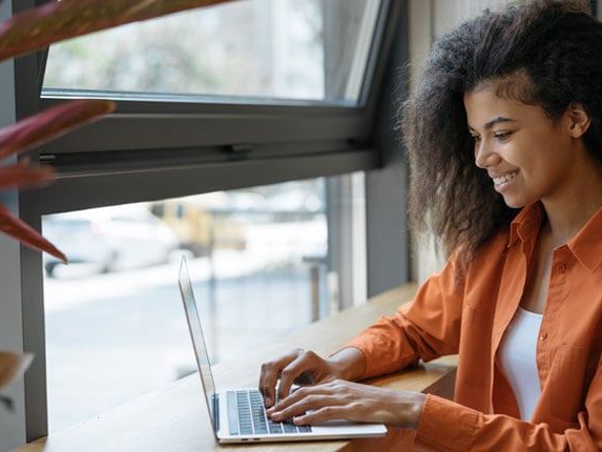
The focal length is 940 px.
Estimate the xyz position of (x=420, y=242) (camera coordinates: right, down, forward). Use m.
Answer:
(0.28, 0.04, 2.15)

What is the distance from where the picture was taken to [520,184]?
1.74 m

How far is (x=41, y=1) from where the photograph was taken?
63.4 inches

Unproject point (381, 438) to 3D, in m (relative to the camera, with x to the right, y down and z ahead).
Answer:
(0.14, 0.38, 1.66)

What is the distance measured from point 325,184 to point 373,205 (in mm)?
180

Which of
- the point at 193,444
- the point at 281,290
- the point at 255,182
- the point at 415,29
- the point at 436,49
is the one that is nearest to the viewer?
the point at 193,444

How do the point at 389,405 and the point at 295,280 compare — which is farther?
the point at 295,280

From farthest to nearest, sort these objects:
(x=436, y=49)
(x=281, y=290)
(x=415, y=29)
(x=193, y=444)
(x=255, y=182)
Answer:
(x=281, y=290) > (x=415, y=29) > (x=255, y=182) > (x=436, y=49) > (x=193, y=444)

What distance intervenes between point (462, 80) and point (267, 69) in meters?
1.39

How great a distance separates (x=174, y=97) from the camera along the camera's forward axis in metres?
2.10

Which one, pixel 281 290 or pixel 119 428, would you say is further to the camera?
pixel 281 290

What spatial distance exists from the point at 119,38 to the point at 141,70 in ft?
0.62

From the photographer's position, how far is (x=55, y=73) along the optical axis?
1.81 metres

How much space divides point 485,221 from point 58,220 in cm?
138

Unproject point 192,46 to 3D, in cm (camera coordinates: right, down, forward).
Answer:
(-35, -58, 305)

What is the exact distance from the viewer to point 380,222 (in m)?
3.08

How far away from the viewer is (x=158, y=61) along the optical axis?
9.26 feet

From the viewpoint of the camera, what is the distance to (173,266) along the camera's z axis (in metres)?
3.86

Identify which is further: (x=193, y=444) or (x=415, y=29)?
(x=415, y=29)

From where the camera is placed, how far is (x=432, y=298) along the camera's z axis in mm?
2076

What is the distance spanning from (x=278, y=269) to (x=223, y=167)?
53.7 inches

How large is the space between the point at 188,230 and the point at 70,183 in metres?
1.93

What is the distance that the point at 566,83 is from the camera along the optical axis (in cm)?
169
